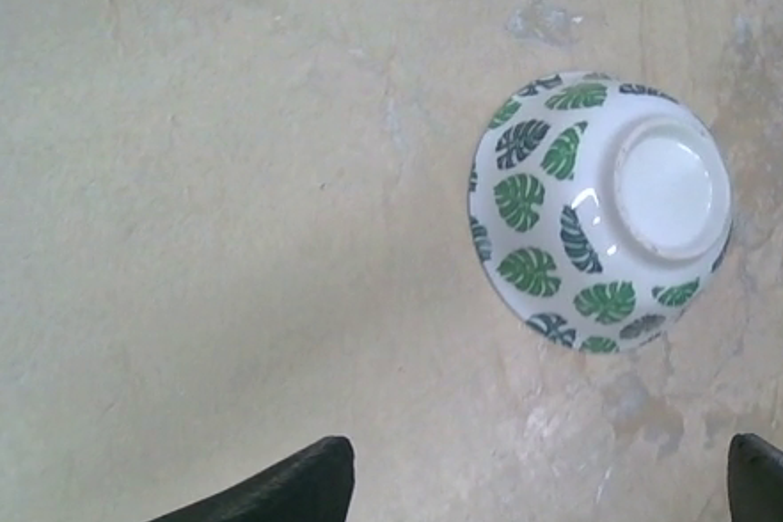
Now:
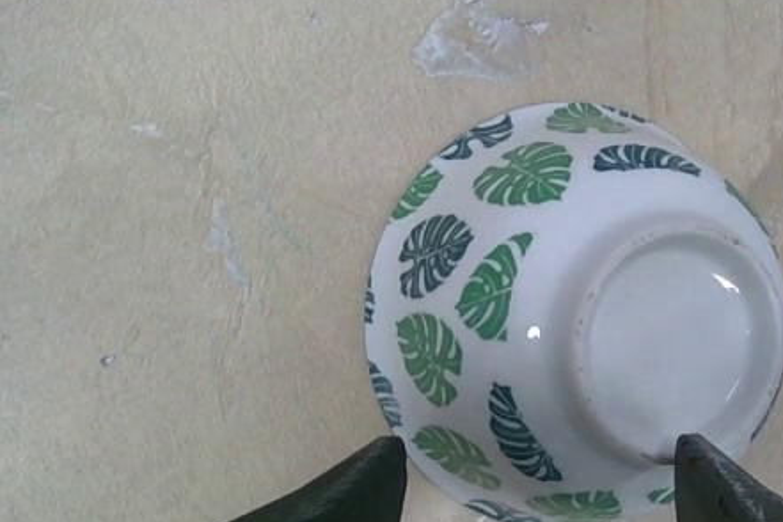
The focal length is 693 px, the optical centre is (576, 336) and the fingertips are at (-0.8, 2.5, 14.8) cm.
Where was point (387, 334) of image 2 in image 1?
[486, 196]
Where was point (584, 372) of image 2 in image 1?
[620, 193]
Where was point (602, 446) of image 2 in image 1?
[630, 240]
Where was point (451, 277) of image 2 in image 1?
[537, 149]
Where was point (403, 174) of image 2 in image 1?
[497, 99]
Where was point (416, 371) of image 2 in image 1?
[508, 213]
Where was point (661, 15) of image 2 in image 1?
[649, 20]
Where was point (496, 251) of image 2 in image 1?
[566, 131]
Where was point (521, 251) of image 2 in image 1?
[581, 130]
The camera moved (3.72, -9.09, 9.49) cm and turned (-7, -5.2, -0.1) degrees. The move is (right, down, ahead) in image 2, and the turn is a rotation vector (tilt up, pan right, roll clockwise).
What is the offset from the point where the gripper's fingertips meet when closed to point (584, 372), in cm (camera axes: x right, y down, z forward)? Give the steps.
Same point in image 1: (620, 193)
Lens distortion: small
With the camera's turn undone = (620, 193) rotated by (7, 5.2, 0.1) degrees = (687, 100)
Parallax in y = 100 - 372 = -272 px
Pixels from centre = 100 - 336 = -236 px
Depth = (focal length * move down - pixels from centre * move ahead) / parallax = (693 * (-9.09) - (-236) * 9.49) / (-272) = (-6299.37 - (-2239.64)) / (-272) = -4059.73 / (-272) = 14.9 cm
Right of the camera = (x - centre x) * depth / focal length = (584 - 576) * 14.9 / 693 = 0.2 cm
Down from the camera = (y - centre y) * depth / focal length = (372 - 336) * 14.9 / 693 = 0.8 cm
Offset = (right, down, depth) - fingertips = (0.2, 0.8, 14.9) - (-0.8, 2.5, 14.8) = (1.0, -1.7, 0.1) cm
Between the fingers? maybe
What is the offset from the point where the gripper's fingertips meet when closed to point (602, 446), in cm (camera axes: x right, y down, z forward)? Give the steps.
Same point in image 1: (630, 240)
Lens distortion: small
With the camera's turn undone = (630, 240) rotated by (7, 5.2, 0.1) degrees = (696, 150)
Parallax in y = 150 - 446 = -296 px
Pixels from centre = 150 - 336 = -186 px
Depth = (focal length * move down - pixels from centre * move ahead) / parallax = (693 * (-9.09) - (-186) * 9.49) / (-296) = (-6299.37 - (-1765.14)) / (-296) = -4534.23 / (-296) = 15.3 cm
Right of the camera = (x - centre x) * depth / focal length = (602 - 576) * 15.3 / 693 = 0.6 cm
Down from the camera = (y - centre y) * depth / focal length = (446 - 336) * 15.3 / 693 = 2.4 cm
Offset = (right, down, depth) - fingertips = (0.6, 2.4, 15.3) - (-0.8, 2.5, 14.8) = (1.4, -0.1, 0.5) cm
Between the fingers? yes
